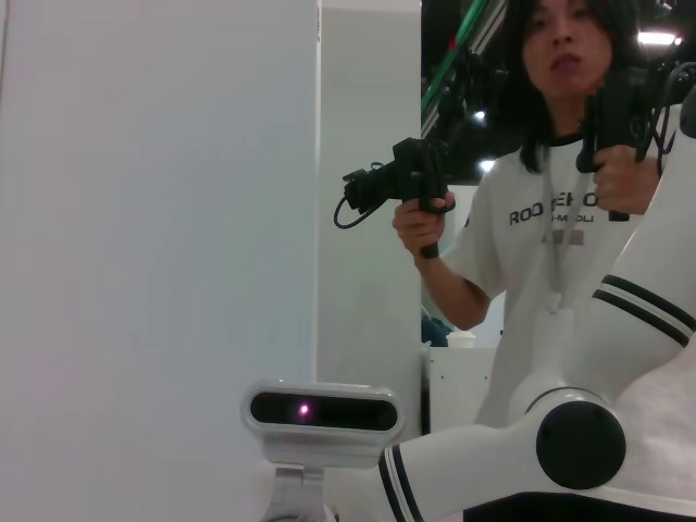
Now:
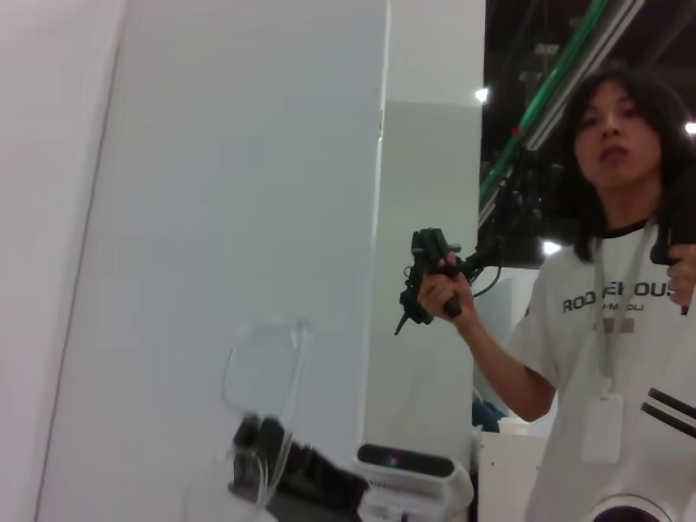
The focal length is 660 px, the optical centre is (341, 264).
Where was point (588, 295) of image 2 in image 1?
[536, 206]
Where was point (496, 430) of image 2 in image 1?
[444, 344]
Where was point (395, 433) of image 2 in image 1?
[345, 355]
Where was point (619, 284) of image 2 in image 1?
[568, 195]
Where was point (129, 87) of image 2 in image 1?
out of view
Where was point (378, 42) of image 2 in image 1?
out of view
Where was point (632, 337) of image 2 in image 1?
[581, 249]
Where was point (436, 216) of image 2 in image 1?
[380, 130]
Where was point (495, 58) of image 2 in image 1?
out of view
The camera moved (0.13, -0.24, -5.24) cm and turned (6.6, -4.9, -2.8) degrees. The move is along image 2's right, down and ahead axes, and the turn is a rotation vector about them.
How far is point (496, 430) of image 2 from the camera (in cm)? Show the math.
In image 1: (444, 344)
Lens distortion: small
Corrected for the turn = (444, 344) rotated by (-6.6, 4.9, 2.8) degrees = (500, 431)
Disparity in x = 500 − 496 = 4 px, too small to triangulate
Depth ≈ 205.1 cm
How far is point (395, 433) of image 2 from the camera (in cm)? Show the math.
In image 1: (345, 355)
Lens distortion: small
Corrected for the turn = (345, 355) rotated by (-6.6, 4.9, 2.8) degrees = (396, 436)
Disparity in y = 436 − 433 = 3 px, too small to triangulate
Depth ≈ 199.4 cm
